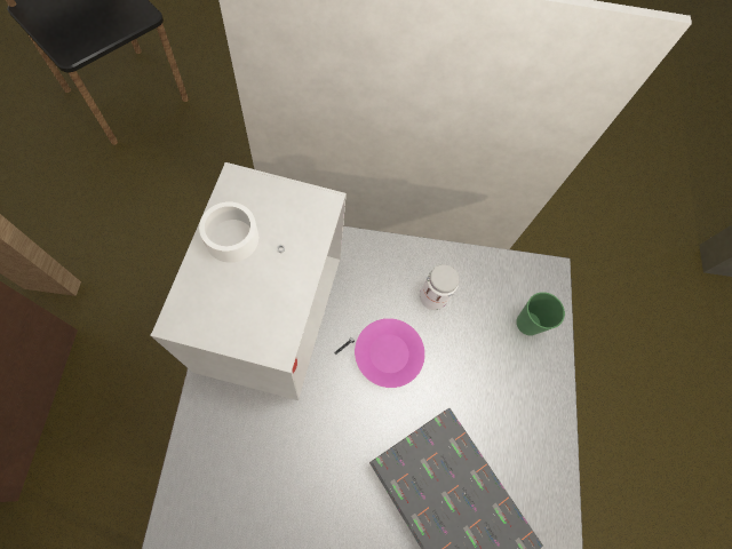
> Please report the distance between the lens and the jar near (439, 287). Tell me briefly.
Roughly 1088 mm from the viewpoint.
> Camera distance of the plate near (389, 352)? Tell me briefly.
It's about 1149 mm away.
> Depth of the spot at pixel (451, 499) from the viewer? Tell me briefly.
Depth: 996 mm.
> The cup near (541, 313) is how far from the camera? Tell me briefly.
The cup near (541, 313) sits about 1195 mm away.
